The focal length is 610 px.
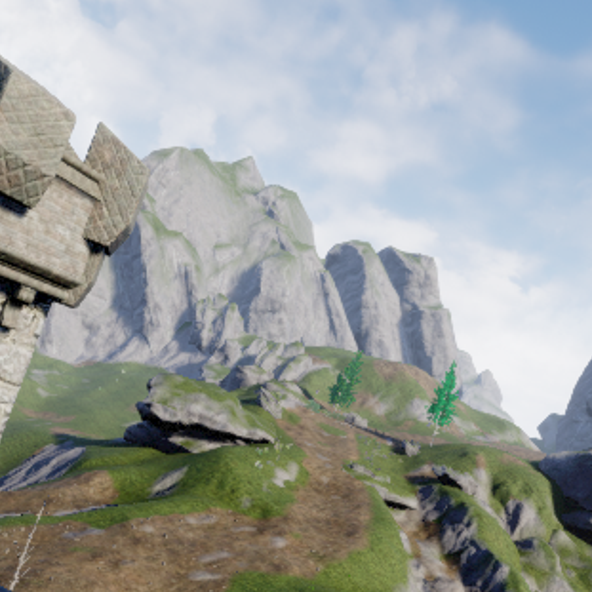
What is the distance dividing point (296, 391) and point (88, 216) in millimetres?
68650

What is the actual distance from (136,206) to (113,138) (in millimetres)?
1416

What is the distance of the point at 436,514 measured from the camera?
55502 millimetres

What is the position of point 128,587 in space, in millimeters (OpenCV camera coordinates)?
(-8629, 15031, 29690)

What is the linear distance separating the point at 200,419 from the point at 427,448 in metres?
30.2

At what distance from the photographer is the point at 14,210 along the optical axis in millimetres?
10710

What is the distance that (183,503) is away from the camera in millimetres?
41112

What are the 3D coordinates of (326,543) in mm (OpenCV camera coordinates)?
(1989, 16803, 39822)

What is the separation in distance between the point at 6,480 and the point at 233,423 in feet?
74.8

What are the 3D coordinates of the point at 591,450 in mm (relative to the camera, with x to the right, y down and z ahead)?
(35884, 19220, 74828)

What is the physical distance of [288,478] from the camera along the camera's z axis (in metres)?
50.3

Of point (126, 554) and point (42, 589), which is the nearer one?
point (42, 589)

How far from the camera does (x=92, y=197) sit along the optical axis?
11979mm

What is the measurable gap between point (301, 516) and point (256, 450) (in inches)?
372

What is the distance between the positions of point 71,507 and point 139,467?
861 centimetres

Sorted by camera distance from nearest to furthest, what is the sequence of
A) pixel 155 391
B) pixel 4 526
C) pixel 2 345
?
pixel 2 345, pixel 4 526, pixel 155 391

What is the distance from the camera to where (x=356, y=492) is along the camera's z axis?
51.6 m

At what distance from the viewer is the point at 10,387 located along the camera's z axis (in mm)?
11735

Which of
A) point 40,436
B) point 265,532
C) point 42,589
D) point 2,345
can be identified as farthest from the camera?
point 40,436

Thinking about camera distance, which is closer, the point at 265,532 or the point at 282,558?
the point at 282,558

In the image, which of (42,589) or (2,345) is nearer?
(2,345)

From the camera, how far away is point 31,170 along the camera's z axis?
10348 mm

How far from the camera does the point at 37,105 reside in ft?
33.5
